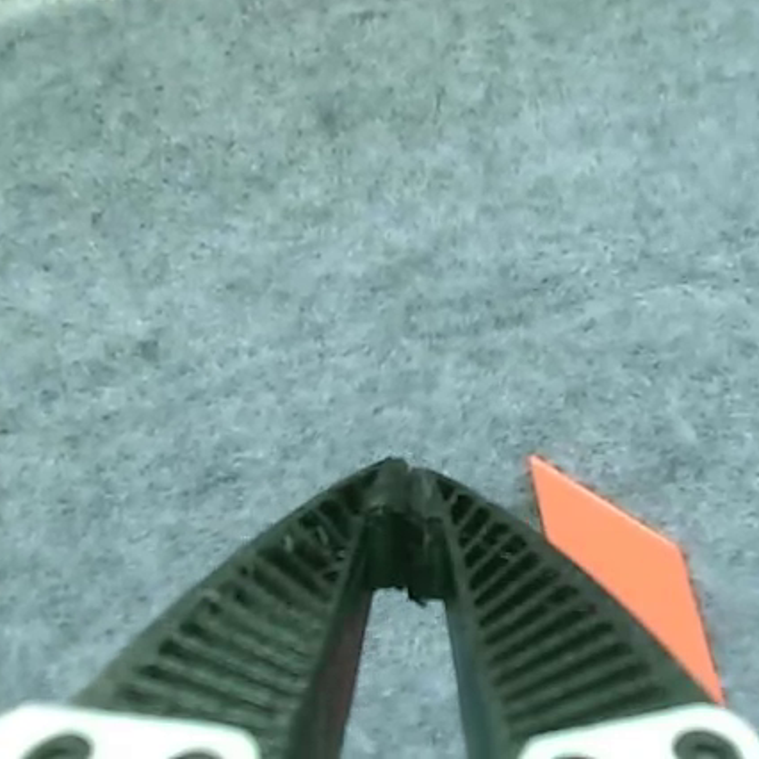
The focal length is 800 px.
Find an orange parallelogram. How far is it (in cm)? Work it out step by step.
Position in the image: (635, 563)
Edges: (529, 462), (705, 631)
Size in pixels = sqrt((705 - 529)**2 + (631 - 462)**2) = 244 px
True size ~ 4.6 cm
Distance from the camera = focal length * true size / size in pixels = 800 * 4.6 / 244 = 15.1 cm
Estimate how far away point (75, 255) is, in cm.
19.3
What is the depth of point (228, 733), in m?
0.076
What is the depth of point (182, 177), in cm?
19.6
